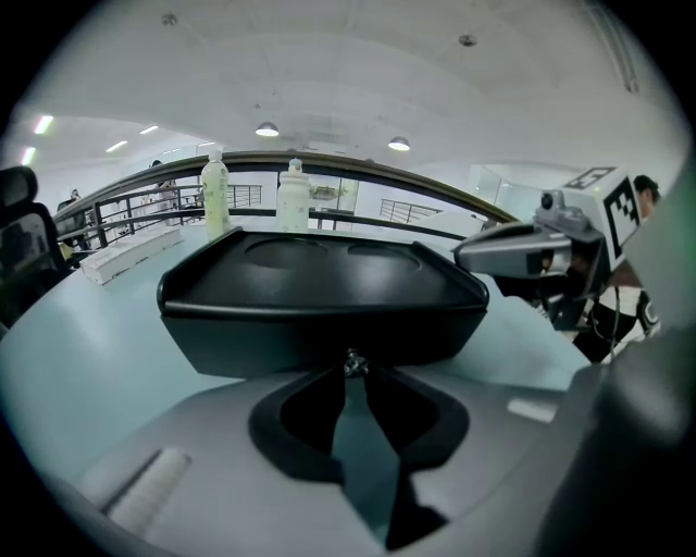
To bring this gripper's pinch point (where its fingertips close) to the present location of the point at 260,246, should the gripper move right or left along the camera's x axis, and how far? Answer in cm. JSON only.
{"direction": "left", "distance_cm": 9.8}

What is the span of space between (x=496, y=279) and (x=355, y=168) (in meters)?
0.622

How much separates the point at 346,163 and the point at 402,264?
59.7 centimetres

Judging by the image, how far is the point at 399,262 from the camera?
0.508 ft

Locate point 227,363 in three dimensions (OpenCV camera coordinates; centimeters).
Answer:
(-9.4, 6.6, 9.9)

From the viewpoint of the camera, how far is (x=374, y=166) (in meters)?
0.584

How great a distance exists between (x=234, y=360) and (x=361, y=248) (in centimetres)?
15.4

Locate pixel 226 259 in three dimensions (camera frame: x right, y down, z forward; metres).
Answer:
(-0.109, -0.016, 0.123)

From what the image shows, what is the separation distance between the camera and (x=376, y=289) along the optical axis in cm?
11.7

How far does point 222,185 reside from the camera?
29.7 centimetres

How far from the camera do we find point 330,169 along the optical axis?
1.855 feet

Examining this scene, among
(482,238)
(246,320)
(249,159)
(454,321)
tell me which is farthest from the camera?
(249,159)

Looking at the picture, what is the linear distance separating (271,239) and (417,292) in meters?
0.151

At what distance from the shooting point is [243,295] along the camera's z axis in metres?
0.096

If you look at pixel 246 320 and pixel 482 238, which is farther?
pixel 482 238

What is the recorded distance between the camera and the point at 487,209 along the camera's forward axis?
29.32 inches

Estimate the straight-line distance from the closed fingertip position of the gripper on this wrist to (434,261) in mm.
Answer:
118

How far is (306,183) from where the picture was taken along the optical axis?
1.141ft

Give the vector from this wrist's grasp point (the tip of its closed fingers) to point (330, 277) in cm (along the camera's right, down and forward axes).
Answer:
(-2.4, -5.4, 1.2)

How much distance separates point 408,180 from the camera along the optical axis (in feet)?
2.031

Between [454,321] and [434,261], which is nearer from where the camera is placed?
[454,321]

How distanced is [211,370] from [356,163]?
715 mm

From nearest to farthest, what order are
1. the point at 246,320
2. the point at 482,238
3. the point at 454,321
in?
the point at 246,320
the point at 454,321
the point at 482,238

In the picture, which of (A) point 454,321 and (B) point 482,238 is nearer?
(A) point 454,321

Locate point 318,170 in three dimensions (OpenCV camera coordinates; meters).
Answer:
(-0.129, -0.419, 0.562)

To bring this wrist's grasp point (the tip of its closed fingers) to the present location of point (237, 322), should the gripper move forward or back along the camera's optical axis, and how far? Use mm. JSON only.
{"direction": "back", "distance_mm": 24}

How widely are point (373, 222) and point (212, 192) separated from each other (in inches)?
24.54
